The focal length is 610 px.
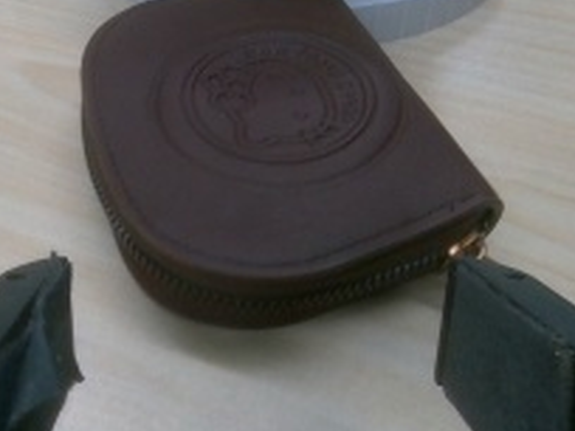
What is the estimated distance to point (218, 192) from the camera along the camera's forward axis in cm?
13.7

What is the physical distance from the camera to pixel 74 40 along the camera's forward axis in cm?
21.5

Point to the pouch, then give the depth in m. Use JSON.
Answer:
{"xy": [283, 153], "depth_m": 0.146}

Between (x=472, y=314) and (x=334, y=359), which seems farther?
(x=334, y=359)

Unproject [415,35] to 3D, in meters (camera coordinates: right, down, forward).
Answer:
(0.044, -0.063, 0.227)

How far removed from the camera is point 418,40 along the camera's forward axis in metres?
0.23

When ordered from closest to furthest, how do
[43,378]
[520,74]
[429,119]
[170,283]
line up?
[43,378], [170,283], [429,119], [520,74]

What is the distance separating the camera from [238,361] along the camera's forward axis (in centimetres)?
13.6

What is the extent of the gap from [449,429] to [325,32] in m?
0.11

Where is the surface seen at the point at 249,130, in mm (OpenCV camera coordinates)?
(-10, -20, 150)

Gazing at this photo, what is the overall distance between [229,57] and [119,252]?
0.199 ft

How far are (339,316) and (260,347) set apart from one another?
0.81 inches

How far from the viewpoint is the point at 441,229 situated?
13.6cm

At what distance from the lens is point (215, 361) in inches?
5.34

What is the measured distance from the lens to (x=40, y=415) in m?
0.07

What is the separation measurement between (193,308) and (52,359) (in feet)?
0.17

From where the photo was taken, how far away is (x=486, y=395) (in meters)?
0.09

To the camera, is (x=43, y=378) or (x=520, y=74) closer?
(x=43, y=378)
